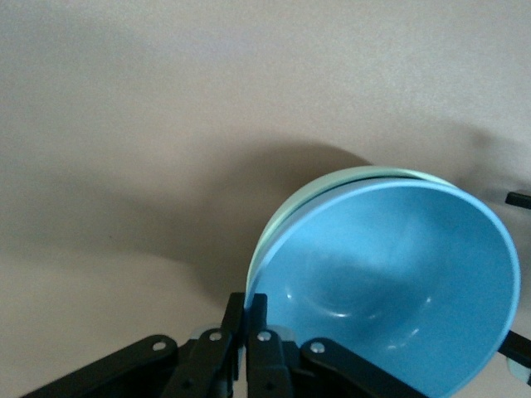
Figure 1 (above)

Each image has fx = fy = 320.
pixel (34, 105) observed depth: 17.5 cm
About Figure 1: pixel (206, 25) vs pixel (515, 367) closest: Pixel (206, 25)
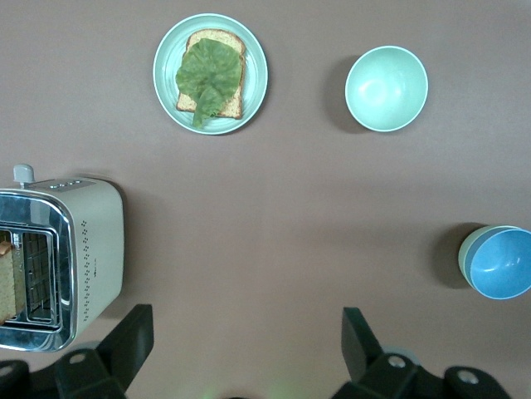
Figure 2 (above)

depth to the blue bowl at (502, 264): 60.6 cm
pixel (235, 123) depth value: 57.7 cm
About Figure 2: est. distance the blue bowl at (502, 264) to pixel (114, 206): 73.3 cm
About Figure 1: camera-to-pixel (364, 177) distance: 16.7 cm
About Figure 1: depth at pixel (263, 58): 17.7 cm
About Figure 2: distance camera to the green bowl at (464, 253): 58.6 cm
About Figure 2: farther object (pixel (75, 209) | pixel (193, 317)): Pixel (193, 317)
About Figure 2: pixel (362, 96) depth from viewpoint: 56.8 cm
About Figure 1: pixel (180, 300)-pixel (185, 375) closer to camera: Pixel (185, 375)
